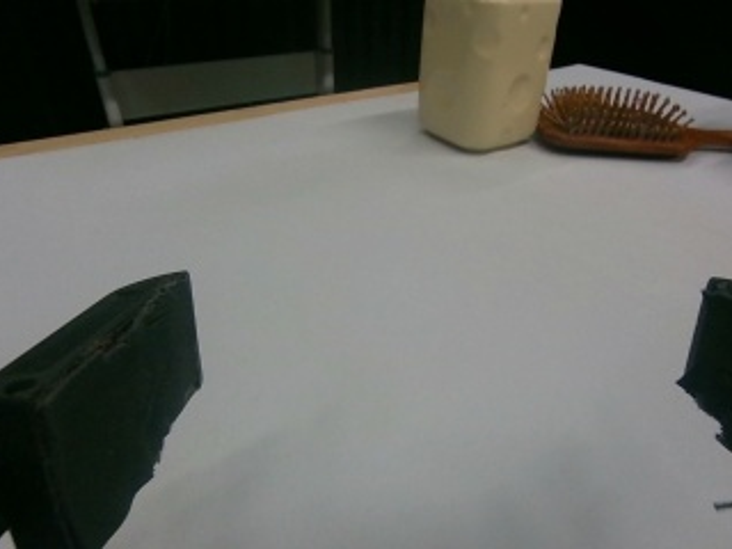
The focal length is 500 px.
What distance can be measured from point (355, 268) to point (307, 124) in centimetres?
23.7

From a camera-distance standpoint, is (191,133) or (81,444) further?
(191,133)

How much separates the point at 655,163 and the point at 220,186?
1.115ft

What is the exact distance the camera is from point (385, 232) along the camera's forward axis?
0.968 ft

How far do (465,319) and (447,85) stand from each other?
225mm

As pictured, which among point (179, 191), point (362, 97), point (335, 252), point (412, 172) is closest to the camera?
point (335, 252)

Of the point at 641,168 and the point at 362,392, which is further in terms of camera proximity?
the point at 641,168

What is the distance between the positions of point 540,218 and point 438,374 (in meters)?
0.157

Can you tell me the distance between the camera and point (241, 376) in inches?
7.90

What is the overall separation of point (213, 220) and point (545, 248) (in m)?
0.198

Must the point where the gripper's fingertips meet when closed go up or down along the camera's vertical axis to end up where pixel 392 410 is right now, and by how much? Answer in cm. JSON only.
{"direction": "down", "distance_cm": 4.4}

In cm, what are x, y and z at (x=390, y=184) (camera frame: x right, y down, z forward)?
(1.7, -6.4, 35.2)

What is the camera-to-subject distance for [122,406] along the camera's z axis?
7.0cm

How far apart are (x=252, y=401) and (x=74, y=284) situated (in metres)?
0.125

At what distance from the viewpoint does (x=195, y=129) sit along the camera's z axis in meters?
0.441

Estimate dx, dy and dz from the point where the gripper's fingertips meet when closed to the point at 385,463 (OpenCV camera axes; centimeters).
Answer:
(-1.0, 5.6, 5.5)

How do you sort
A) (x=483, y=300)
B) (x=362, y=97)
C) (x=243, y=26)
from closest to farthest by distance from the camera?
1. (x=483, y=300)
2. (x=362, y=97)
3. (x=243, y=26)

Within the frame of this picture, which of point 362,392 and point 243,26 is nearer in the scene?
point 362,392

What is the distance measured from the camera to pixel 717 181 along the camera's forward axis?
1.185 ft

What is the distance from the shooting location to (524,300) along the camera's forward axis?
0.241 meters

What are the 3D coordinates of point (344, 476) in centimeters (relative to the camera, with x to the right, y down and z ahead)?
(-0.7, 6.7, 16.4)

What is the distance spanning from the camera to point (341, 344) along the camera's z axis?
8.51 inches

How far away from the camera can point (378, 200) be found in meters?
0.329

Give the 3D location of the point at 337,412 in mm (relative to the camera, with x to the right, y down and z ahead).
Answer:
(-10, 51, 185)

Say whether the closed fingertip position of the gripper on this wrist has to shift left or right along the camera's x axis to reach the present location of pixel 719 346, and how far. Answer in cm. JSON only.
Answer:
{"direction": "right", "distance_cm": 4.2}

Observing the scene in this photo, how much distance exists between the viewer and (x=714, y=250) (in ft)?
0.923

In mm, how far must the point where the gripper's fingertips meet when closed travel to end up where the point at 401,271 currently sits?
150
